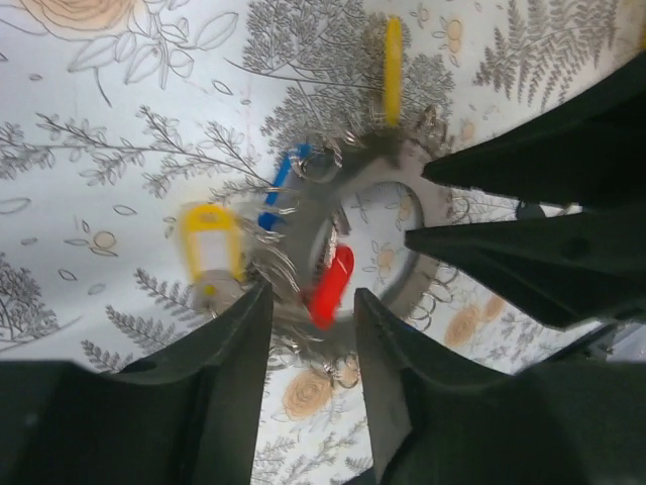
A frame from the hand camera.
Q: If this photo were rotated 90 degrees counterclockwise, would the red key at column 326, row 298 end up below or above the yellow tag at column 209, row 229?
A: above
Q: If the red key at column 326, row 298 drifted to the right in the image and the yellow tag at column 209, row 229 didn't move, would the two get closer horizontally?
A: no
